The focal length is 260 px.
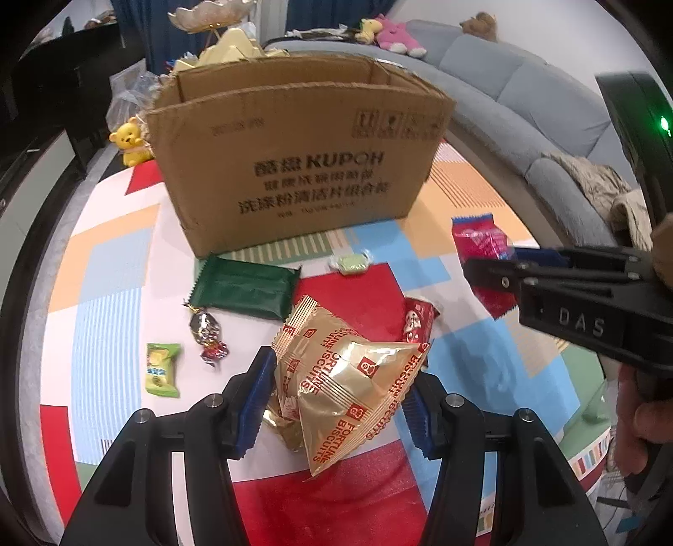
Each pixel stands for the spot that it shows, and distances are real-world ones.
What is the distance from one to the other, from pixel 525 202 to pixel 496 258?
0.919 metres

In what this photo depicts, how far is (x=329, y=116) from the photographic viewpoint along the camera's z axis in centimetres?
14.6

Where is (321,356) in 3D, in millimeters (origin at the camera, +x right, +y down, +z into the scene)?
(-4, 26, 92)

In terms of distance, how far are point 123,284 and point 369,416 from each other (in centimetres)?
26.3

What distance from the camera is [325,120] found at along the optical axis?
0.486ft

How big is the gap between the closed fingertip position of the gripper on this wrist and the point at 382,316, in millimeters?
95

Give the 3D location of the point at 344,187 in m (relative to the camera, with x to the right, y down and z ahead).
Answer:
(0.009, -0.084, 0.211)

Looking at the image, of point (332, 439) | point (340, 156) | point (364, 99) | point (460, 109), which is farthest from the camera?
point (460, 109)

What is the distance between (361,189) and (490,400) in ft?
0.732

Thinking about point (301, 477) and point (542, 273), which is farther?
point (301, 477)

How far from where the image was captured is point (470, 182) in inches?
14.34

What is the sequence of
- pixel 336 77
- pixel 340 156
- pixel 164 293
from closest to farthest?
pixel 340 156 → pixel 164 293 → pixel 336 77

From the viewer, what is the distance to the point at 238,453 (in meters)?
0.062

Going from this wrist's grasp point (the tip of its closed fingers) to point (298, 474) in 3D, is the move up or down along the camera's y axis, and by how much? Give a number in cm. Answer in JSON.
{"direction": "down", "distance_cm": 9.6}

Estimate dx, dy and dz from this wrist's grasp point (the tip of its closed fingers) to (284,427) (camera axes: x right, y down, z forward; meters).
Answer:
(-0.033, 0.061, 0.022)

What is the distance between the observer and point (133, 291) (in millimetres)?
200

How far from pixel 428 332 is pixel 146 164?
46.9 centimetres

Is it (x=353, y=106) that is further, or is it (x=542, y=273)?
(x=353, y=106)

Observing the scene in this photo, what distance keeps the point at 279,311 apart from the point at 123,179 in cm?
37.3

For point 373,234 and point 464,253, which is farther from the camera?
point 373,234

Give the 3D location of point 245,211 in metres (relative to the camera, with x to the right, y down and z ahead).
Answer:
(-0.071, -0.060, 0.196)

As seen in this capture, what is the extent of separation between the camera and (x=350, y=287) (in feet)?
0.749

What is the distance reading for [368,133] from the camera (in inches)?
6.60

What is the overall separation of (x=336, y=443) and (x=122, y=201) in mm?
400

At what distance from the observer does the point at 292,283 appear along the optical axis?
0.212 m

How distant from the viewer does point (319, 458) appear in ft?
0.255

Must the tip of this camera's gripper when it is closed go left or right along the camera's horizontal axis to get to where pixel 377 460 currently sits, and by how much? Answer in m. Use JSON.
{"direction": "right", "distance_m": 0.031}
